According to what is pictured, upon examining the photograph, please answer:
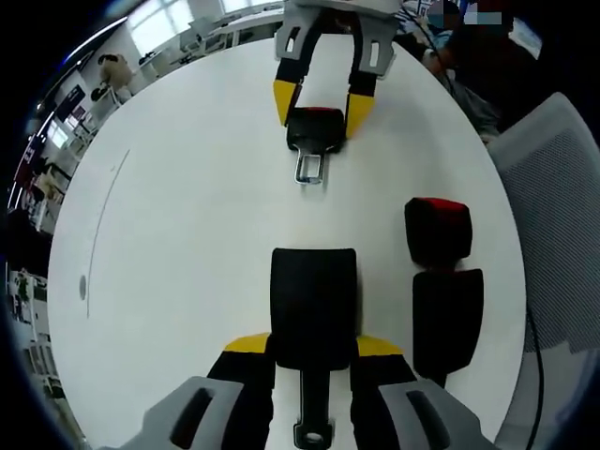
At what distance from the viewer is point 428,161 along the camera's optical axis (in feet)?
0.551

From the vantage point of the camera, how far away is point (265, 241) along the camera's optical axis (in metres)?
0.152

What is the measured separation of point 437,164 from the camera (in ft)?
0.548

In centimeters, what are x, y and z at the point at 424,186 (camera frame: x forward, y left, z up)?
(16.0, -10.9, 5.0)

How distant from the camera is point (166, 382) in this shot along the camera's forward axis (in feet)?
0.384

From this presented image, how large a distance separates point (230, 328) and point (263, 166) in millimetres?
143

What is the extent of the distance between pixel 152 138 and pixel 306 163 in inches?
10.45

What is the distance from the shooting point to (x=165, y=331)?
0.133 metres

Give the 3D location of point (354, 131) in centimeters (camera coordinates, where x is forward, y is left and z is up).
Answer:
(18.1, -4.8, 11.2)

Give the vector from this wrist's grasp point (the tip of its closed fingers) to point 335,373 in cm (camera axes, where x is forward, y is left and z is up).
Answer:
(0.5, -1.6, -3.9)

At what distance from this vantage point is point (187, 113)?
0.217m

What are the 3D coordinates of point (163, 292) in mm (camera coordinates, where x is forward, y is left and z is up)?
(143, 133, -49)

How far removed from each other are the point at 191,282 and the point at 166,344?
7.0 centimetres

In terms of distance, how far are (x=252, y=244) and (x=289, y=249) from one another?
5.0 cm

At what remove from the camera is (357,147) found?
0.573ft

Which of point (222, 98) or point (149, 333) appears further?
point (222, 98)

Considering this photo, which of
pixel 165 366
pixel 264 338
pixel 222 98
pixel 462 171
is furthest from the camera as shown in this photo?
pixel 222 98

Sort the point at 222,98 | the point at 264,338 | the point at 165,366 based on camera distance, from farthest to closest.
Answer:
the point at 222,98
the point at 165,366
the point at 264,338

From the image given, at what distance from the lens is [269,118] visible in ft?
0.635

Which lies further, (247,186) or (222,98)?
(222,98)

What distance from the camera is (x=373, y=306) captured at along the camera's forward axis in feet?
0.441

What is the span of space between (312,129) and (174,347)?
0.233m

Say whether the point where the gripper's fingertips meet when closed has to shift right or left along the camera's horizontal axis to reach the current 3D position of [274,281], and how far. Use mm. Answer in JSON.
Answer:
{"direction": "left", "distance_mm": 23}

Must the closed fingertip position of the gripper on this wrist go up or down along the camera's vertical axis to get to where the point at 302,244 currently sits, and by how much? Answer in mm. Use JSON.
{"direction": "up", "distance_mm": 55}

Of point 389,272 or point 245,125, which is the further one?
point 245,125

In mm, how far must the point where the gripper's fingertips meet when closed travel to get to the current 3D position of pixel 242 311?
58

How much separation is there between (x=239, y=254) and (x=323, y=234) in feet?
0.222
